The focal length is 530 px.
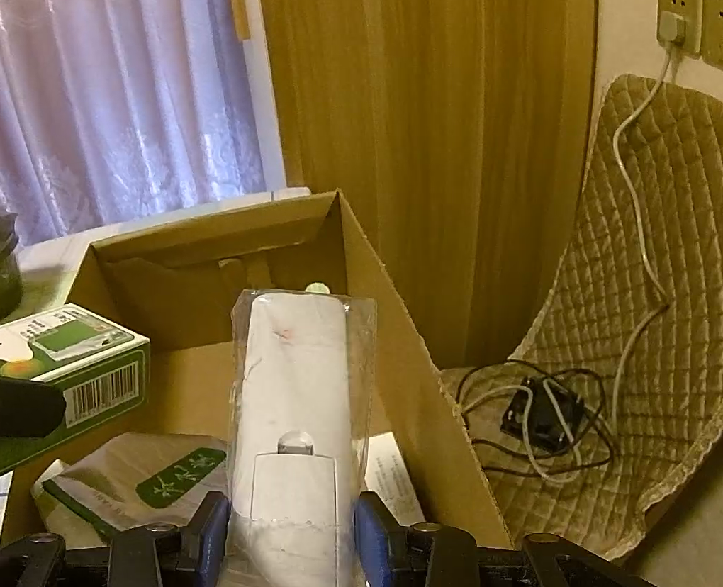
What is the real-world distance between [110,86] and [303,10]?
3.201 ft

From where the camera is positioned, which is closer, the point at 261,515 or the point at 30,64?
the point at 261,515

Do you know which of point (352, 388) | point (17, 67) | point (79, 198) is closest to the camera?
point (352, 388)

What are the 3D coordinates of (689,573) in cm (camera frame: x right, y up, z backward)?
(53.1, -40.0, -62.6)

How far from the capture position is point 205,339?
467mm

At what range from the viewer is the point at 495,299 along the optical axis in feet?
3.164

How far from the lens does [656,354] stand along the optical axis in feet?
1.983

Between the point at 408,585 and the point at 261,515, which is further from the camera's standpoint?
the point at 261,515

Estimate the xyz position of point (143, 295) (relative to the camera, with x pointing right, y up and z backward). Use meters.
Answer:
(-0.184, 0.001, -0.426)

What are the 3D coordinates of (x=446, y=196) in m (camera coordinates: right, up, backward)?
(0.133, 0.154, -0.817)

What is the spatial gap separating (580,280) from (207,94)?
112.6 cm

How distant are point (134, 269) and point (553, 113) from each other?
67.1 centimetres

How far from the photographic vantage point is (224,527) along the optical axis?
116 millimetres

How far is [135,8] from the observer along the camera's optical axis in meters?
1.208

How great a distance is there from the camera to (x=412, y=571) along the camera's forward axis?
0.291ft

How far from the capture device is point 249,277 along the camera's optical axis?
44.2 centimetres

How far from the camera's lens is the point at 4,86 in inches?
47.12

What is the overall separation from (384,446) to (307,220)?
0.194 metres

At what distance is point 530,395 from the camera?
78.0 centimetres

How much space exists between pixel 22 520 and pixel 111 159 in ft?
4.851

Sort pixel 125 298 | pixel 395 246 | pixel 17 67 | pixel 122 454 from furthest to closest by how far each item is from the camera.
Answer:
pixel 17 67, pixel 395 246, pixel 125 298, pixel 122 454

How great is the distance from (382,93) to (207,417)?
1.658 ft
